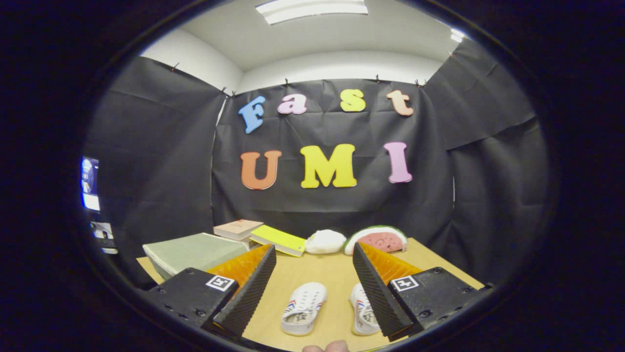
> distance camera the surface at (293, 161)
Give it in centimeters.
Roughly 105.2 cm from the viewpoint.
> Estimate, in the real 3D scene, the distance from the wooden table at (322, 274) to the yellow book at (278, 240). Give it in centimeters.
Looks like 29.0 cm.
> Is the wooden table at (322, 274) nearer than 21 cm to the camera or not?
no
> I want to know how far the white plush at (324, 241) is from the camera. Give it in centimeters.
It's 64.9 cm away.
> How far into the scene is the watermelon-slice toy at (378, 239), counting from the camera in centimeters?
That's 59.8 cm.
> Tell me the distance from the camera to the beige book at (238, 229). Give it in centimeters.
Looks like 65.0 cm.
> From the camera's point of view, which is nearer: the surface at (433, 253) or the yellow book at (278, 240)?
That's the surface at (433, 253).
